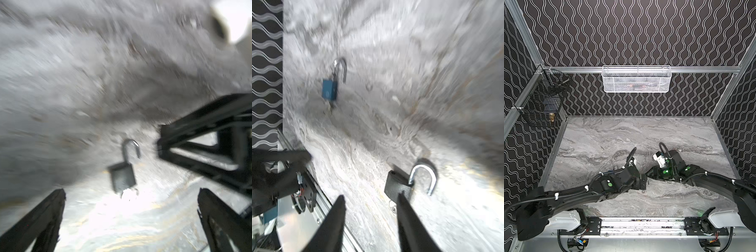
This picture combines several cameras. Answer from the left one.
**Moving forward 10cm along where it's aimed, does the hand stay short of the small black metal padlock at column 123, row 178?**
no

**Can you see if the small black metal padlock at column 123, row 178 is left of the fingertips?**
yes

